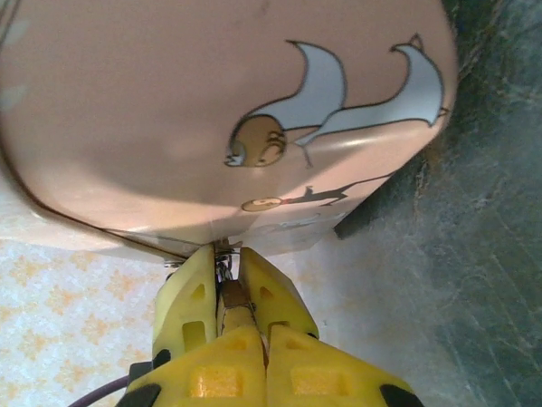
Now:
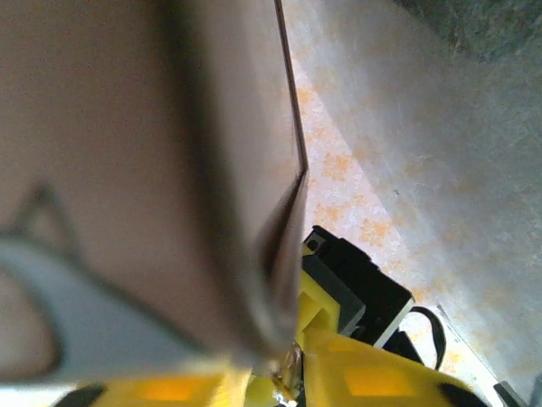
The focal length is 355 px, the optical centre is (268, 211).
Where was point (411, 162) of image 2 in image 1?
[337, 301]
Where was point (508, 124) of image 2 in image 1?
[393, 294]
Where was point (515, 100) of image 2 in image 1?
[396, 279]
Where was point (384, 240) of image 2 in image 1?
hidden
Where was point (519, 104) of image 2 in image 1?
[398, 283]
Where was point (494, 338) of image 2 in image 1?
out of view
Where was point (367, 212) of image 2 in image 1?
hidden
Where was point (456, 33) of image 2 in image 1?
[370, 221]
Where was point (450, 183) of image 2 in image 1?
[360, 328]
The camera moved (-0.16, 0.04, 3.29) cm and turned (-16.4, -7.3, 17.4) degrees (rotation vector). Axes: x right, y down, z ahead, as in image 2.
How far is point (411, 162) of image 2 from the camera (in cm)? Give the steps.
Match in image 1: (337, 301)
Lens distortion: small
Without the rotation = (337, 301) rotated by (16.4, 7.3, -17.4) degrees = (392, 168)
Shift in x = 392 - 411 = -19 px
Pixels from centre = 392 - 268 = 124 px
Depth = (focal length * move right - pixels from centre * move ahead) / shift = (355 * (-0.16) - 124 * 3.29) / (-19) = (-56.8 - 407.96) / (-19) = -464.76 / (-19) = 24.5 cm
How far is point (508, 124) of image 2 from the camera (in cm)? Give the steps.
Match in image 1: (393, 294)
Lens distortion: small
Without the rotation = (393, 294) rotated by (16.4, 7.3, -17.4) degrees = (449, 144)
Shift in x = 449 - 508 = -59 px
Pixels from centre = 449 - 268 = 181 px
Depth = (focal length * move right - pixels from centre * move ahead) / shift = (355 * (-0.16) - 181 * 3.29) / (-59) = (-56.8 - 595.49) / (-59) = -652.29 / (-59) = 11.1 cm
